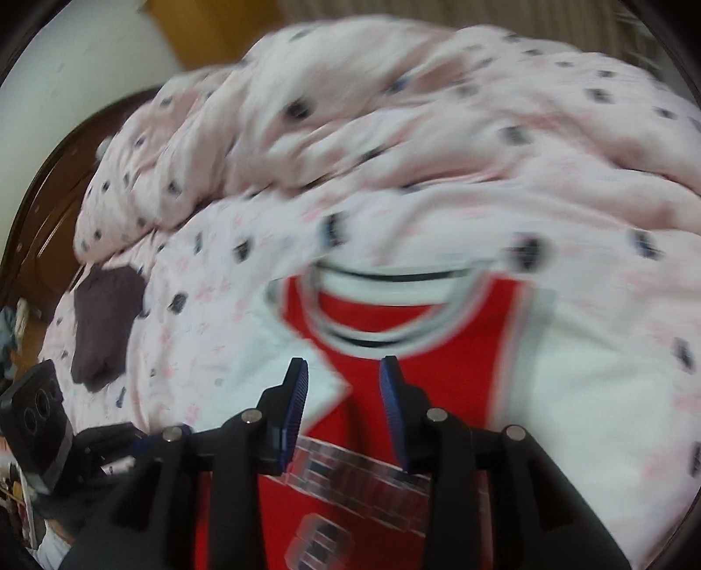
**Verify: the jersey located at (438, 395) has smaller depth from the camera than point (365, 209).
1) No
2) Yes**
2

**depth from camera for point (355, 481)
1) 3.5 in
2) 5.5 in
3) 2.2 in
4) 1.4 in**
2

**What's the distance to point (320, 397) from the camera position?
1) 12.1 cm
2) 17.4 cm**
2

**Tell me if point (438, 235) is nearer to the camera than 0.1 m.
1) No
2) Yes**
1

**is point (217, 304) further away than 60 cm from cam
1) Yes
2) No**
2

